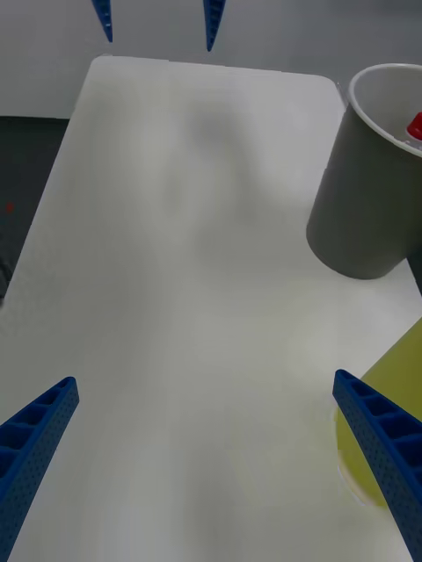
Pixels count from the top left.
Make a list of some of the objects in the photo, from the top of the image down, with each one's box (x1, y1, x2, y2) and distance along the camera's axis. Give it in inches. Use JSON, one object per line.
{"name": "gray cup", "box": [307, 64, 422, 279], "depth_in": 17.1}
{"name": "yellow cup", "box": [337, 319, 422, 507], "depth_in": 10.9}

